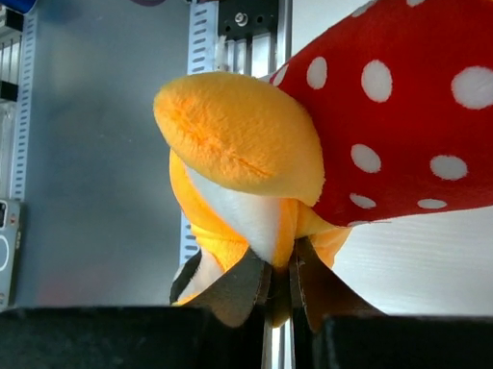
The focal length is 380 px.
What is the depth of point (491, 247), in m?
0.264
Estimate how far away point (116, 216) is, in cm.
47.0
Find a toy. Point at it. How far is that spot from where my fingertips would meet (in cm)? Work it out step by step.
Where the fingertips would meet: at (283, 236), depth ~ 14.9 cm
Toy: at (450, 97), depth ~ 7.6 cm
Ahead = object depth - fingertip depth = 7.6 - 14.9 = -7.3 cm
Right of the fingertips ~ 3.5 cm
Down from the fingertips ~ -3.8 cm
Straight-line distance = sqrt(ahead**2 + right**2 + down**2) = sqrt((-7.3)**2 + 3.5**2 + (-3.8)**2) = 8.9 cm
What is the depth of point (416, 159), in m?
0.088
